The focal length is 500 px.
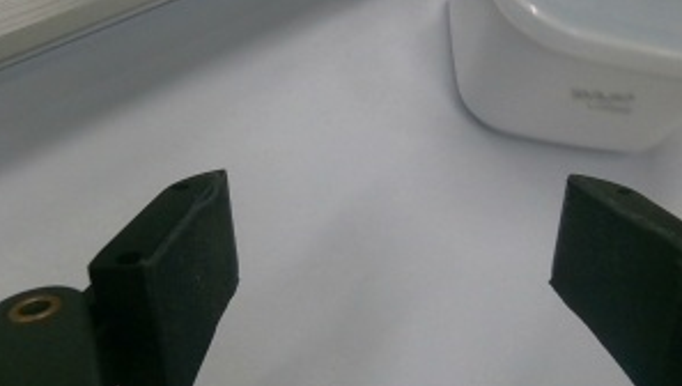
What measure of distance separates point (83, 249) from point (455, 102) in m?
0.169

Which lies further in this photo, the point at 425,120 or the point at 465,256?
the point at 425,120

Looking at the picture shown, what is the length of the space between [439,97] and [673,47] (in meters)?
0.096

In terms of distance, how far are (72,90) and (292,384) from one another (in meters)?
0.144

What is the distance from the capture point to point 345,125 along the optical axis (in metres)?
0.218

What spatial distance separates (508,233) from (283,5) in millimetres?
157

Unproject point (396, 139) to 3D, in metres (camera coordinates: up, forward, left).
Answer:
(0.023, 0.219, -0.024)

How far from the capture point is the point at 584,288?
0.096 meters

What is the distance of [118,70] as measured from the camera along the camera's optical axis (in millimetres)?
214

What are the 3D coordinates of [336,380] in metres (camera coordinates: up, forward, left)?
(-0.060, 0.157, 0.001)

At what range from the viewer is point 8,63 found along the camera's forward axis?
202 millimetres

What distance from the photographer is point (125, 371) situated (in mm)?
77

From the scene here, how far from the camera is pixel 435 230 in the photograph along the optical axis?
0.642ft

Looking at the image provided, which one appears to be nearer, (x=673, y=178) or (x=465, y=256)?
(x=465, y=256)

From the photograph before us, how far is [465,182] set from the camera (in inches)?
8.34

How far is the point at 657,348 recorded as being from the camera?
0.251 feet

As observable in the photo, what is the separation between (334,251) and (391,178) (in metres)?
0.043

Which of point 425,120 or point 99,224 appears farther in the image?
point 425,120

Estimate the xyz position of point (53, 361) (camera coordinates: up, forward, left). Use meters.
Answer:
(-0.021, 0.062, 0.036)

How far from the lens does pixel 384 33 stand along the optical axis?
259mm

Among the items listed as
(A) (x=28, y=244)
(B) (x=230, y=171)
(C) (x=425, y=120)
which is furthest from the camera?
(C) (x=425, y=120)

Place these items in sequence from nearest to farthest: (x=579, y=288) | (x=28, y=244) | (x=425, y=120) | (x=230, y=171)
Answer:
(x=579, y=288) → (x=28, y=244) → (x=230, y=171) → (x=425, y=120)

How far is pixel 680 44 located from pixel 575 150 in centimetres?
6.6
